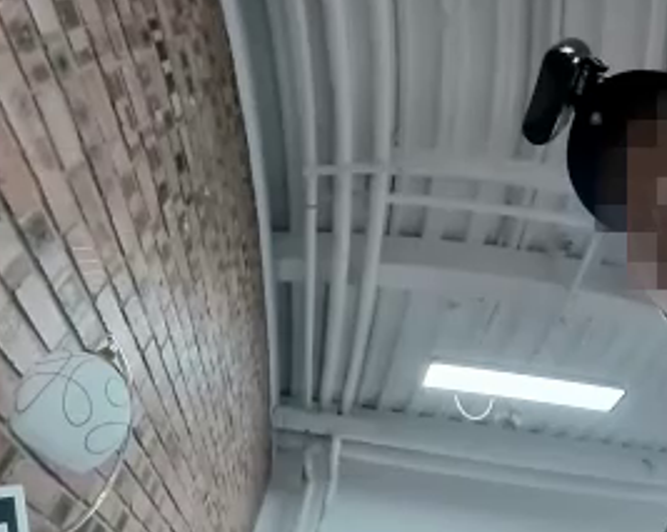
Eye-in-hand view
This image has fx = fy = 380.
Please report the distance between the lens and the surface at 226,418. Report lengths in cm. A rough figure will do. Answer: approximately 133 cm
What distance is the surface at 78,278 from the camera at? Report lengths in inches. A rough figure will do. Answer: approximately 18 in
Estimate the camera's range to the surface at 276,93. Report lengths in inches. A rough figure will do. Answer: approximately 76 in
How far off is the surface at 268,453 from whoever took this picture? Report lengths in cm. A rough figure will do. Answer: approximately 275 cm
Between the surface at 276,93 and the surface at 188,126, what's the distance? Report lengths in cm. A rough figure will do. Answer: approximately 115 cm
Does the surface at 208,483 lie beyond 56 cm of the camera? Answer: yep
